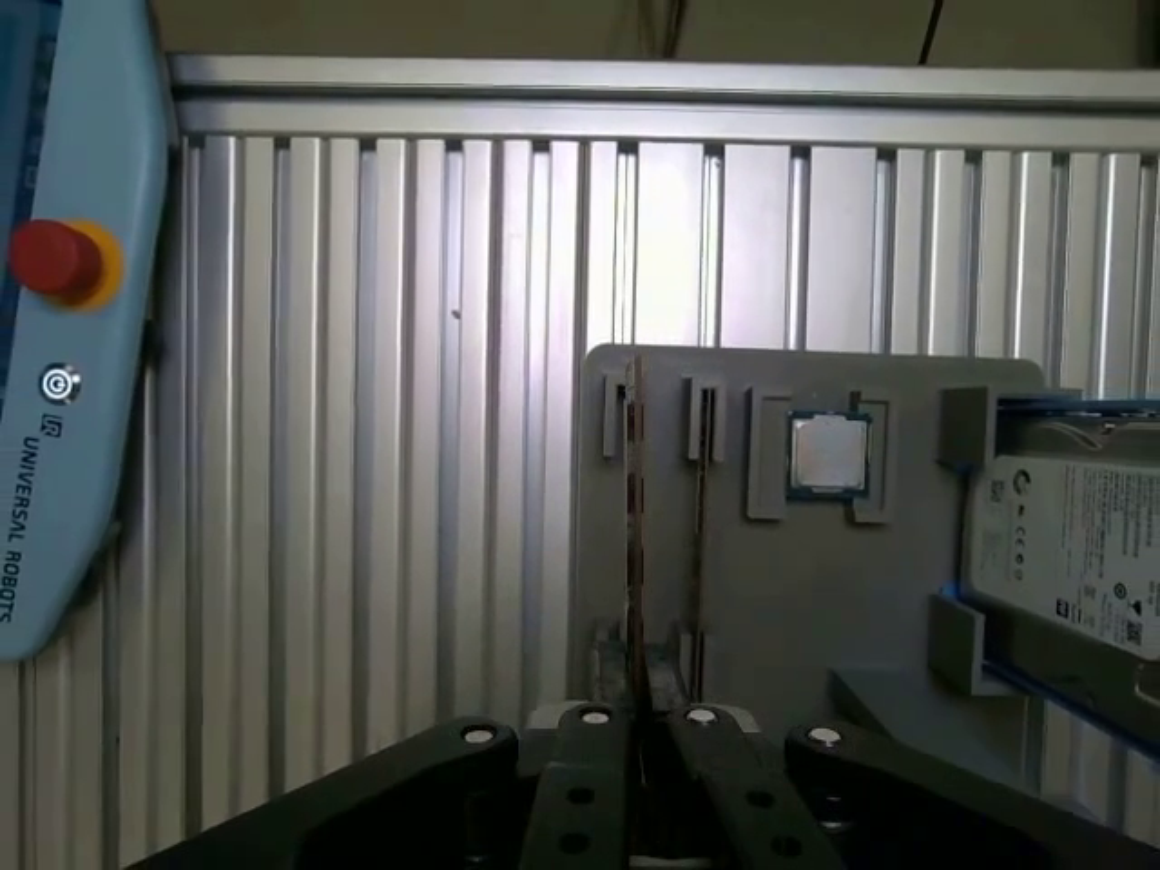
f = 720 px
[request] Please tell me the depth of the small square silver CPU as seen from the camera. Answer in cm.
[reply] 30.9 centimetres
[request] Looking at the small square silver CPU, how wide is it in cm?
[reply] 3.3 centimetres
